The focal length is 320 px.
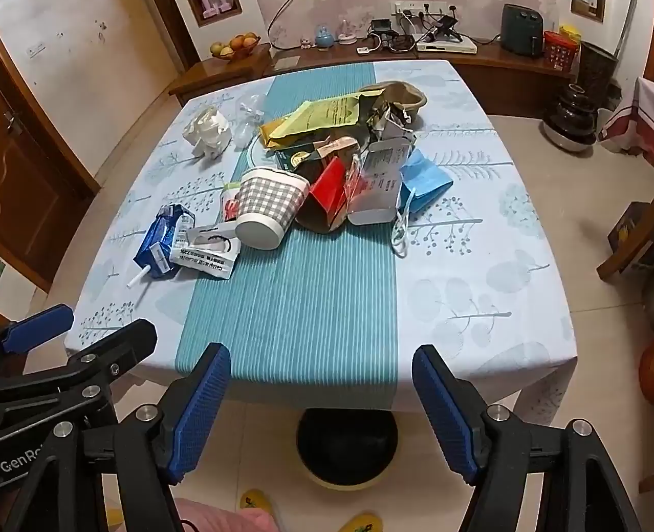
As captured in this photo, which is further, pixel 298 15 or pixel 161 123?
pixel 161 123

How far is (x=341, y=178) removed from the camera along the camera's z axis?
38.3 cm

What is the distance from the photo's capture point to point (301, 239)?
372mm

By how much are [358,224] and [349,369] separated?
0.532 feet

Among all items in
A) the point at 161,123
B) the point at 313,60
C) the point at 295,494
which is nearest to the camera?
the point at 295,494

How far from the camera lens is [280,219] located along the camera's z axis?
0.354 meters

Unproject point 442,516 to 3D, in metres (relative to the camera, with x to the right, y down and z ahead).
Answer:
(0.353, 0.741, 0.670)

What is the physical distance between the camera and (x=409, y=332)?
0.280 meters

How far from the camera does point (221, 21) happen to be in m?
1.544

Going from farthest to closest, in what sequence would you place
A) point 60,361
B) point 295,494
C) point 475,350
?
point 60,361, point 295,494, point 475,350

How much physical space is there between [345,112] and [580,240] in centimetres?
128.9

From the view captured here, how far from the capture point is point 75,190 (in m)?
1.898

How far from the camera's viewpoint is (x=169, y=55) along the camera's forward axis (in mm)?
2740

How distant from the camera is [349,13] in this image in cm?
159.0

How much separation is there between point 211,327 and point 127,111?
3.140 m

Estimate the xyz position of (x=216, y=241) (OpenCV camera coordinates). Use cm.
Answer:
(-13.8, -3.1, 37.8)

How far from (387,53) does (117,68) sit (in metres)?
2.504

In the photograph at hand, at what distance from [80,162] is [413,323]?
272.8 centimetres

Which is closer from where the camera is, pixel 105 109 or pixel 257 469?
pixel 257 469

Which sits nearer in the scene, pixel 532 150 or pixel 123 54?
pixel 532 150

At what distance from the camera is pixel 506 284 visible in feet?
0.941

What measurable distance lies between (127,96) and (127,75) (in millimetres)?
232

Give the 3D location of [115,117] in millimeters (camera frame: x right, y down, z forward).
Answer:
(-1971, -1408, 2226)
